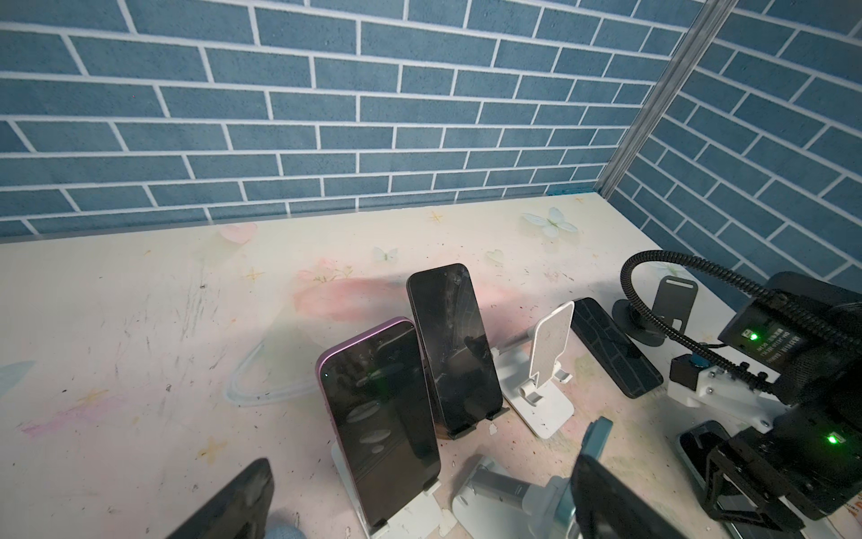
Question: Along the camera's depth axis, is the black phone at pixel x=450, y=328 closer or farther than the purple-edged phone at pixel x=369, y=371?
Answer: farther

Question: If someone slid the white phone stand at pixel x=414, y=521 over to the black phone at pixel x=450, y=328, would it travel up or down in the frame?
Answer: up

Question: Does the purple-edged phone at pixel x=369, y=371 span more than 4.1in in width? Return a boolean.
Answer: False

